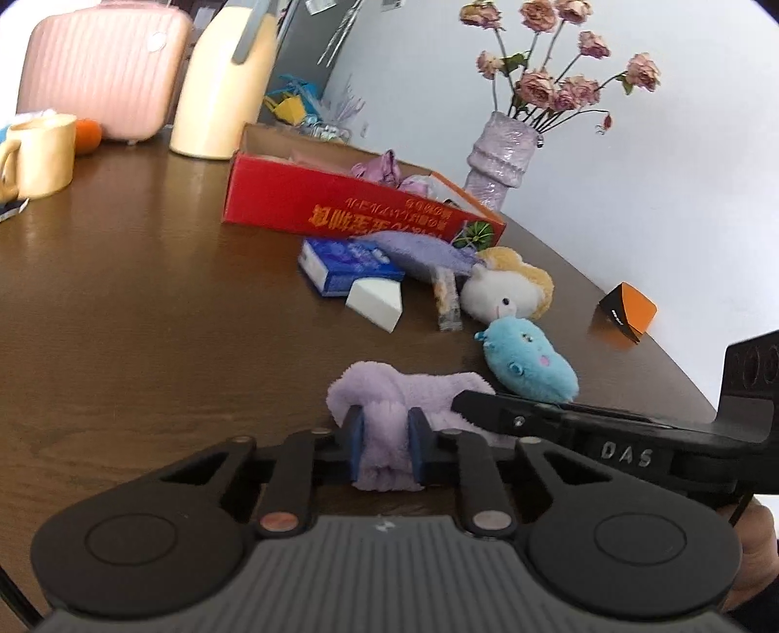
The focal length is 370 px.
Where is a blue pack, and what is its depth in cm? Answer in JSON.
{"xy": [331, 264], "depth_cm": 27.2}
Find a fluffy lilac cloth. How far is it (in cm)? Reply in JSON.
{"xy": [385, 392], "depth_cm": 14.9}
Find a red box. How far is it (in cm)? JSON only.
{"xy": [271, 192], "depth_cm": 32.2}
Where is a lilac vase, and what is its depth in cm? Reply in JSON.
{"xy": [501, 155], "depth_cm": 70.3}
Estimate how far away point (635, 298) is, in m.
0.575
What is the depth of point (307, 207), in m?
0.347
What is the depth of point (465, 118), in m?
1.167
